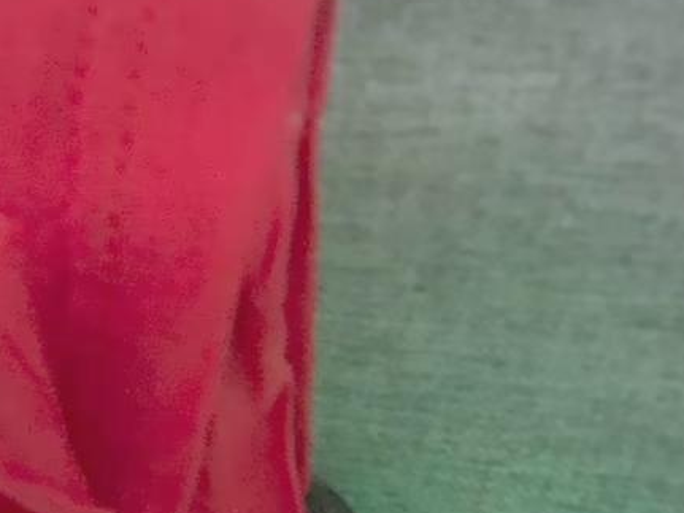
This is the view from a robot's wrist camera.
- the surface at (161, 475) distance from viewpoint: 0.08 meters.
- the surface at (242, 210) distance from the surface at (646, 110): 0.04 meters.
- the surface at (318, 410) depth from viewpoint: 0.09 meters.
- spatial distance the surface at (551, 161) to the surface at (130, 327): 0.05 meters.
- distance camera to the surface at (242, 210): 0.08 meters.
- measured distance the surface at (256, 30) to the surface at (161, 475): 0.05 meters.
